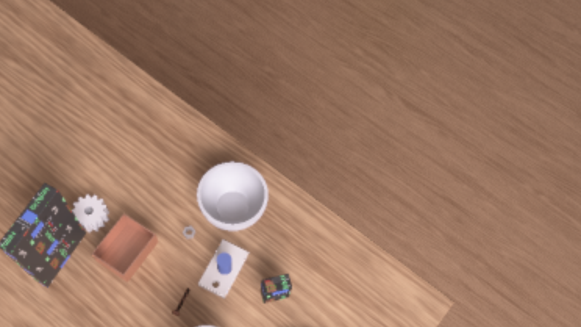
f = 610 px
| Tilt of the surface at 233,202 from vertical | 90 deg |
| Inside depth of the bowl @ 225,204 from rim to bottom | 1.8 in |
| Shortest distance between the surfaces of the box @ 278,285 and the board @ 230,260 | 1.5 in |
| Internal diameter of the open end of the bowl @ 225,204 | 3.6 in |
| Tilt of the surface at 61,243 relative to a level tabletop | 90 deg |
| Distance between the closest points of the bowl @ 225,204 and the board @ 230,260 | 0.6 in |
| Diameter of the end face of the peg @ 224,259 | 0.8 in |
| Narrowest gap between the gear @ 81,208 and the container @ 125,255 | 0.9 in |
